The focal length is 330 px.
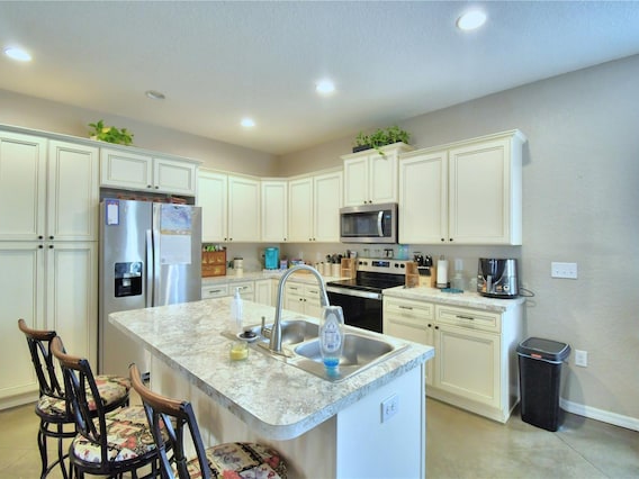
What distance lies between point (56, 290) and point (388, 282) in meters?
3.14

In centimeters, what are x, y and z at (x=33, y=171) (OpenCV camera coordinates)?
(-240, -57, 278)

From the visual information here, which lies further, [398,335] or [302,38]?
[398,335]

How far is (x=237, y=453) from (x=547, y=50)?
308cm

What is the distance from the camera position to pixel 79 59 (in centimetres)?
247

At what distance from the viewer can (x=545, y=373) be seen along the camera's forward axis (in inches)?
93.2

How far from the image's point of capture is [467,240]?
9.48 feet

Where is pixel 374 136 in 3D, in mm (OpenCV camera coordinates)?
(604, -1132, 3583)

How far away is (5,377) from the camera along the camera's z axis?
2.70 metres

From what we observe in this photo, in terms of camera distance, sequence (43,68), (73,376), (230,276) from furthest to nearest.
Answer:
(230,276) → (43,68) → (73,376)

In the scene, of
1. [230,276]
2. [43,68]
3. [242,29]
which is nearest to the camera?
[242,29]

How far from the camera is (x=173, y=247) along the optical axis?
3341mm

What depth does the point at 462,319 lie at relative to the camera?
2.62 m

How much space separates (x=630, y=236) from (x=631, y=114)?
35.5 inches

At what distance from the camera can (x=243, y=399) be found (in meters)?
1.04

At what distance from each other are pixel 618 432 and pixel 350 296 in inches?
89.3

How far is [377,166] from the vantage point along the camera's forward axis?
11.7 ft

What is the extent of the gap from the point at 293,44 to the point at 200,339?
78.7 inches

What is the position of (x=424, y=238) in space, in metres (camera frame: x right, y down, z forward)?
(1.03, -0.01, 3.19)

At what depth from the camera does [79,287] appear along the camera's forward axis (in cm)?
298

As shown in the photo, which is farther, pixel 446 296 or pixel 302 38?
pixel 446 296

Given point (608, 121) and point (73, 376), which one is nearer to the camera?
point (73, 376)

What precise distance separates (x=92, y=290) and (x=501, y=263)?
3.63 m
